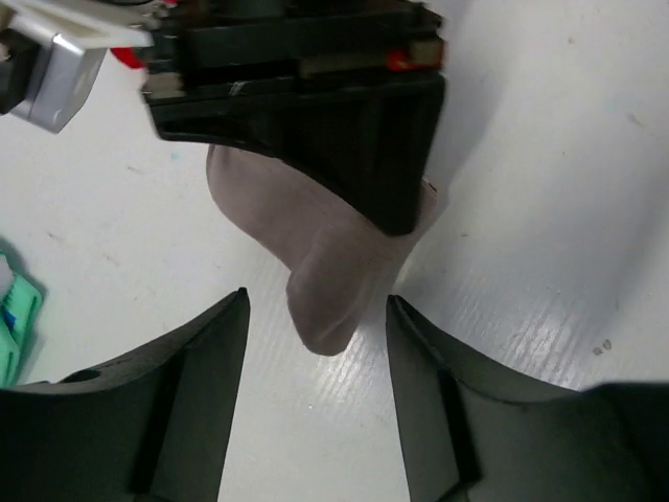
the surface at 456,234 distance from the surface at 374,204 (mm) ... 59
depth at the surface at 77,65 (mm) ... 134
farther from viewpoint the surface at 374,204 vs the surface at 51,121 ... surface at 374,204
